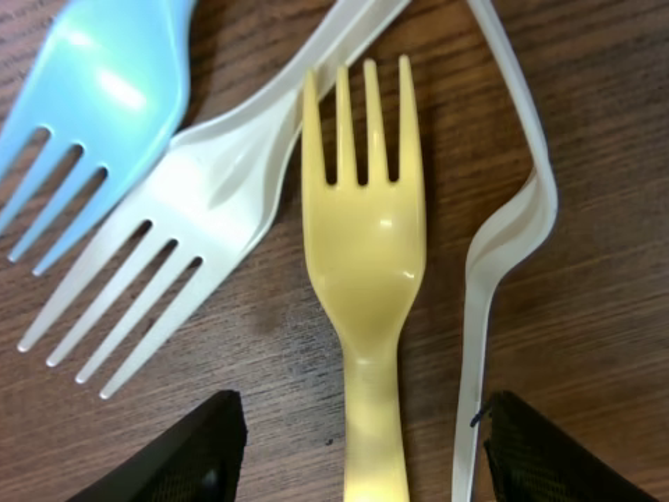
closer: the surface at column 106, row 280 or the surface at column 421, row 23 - The surface at column 421, row 23.
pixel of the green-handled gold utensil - Not found.
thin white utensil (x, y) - column 509, row 239
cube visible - No.
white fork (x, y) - column 181, row 244
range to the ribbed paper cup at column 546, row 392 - Not visible.
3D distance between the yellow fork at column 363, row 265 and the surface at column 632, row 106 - 6cm.
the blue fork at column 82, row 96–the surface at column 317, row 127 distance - 5cm.
